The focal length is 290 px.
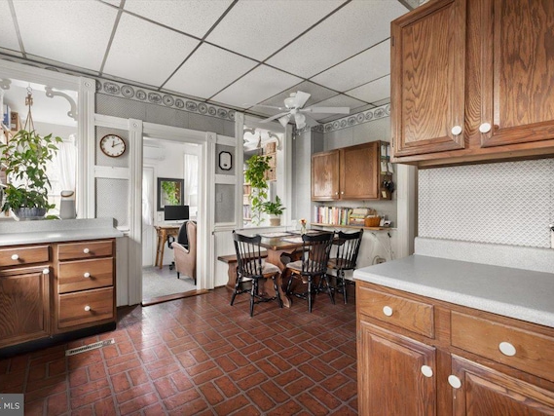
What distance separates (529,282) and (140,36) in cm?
312

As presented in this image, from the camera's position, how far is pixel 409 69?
1581 millimetres

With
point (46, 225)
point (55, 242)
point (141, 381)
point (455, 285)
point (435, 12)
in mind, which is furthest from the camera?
point (46, 225)

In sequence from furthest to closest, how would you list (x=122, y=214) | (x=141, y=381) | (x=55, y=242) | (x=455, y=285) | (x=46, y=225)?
(x=122, y=214) → (x=46, y=225) → (x=55, y=242) → (x=141, y=381) → (x=455, y=285)

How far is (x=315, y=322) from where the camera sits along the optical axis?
119 inches

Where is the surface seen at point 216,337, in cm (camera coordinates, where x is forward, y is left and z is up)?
(267, 57, -122)

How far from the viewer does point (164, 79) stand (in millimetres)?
3296

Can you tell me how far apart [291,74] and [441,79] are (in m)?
2.06

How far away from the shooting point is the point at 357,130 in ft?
15.0

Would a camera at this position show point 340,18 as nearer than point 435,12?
No

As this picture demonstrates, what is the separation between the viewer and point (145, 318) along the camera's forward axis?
10.2 feet

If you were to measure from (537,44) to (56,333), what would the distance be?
12.1 ft

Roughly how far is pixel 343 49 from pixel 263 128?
2.16m

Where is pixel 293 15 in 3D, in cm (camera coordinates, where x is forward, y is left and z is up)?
(221, -12, 149)

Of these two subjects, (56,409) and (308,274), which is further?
(308,274)

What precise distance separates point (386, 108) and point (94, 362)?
445cm

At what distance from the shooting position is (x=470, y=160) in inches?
64.3

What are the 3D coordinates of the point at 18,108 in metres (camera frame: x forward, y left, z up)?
(3.89, 3.64, 1.40)

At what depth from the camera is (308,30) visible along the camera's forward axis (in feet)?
7.91

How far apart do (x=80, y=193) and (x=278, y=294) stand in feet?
8.42

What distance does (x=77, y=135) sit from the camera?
3.12 m

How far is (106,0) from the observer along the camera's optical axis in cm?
201

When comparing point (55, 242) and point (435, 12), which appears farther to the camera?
point (55, 242)
